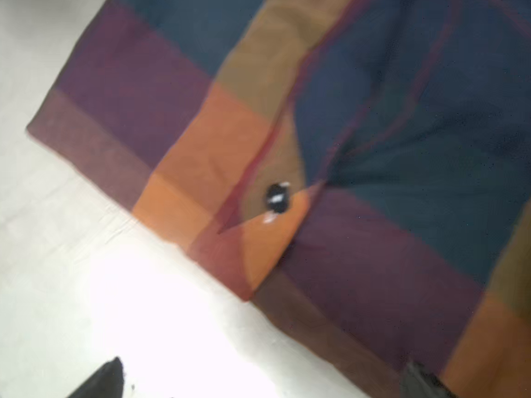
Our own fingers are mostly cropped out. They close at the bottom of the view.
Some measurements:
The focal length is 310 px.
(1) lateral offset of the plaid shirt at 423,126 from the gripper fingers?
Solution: Right 8.2 centimeters.
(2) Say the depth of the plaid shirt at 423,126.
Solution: 15.5 centimeters.
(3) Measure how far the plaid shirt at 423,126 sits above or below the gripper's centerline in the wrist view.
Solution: Up 5.2 centimeters.
